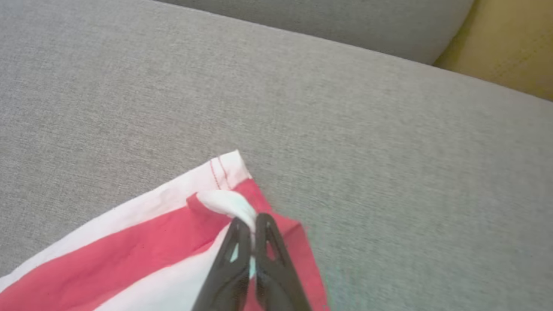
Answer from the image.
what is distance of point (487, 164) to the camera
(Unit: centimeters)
19.1
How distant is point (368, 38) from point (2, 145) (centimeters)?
34.1
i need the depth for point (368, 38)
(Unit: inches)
13.7
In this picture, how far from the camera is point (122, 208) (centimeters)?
15.0
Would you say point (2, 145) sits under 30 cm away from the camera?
yes
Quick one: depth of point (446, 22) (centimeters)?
34.7
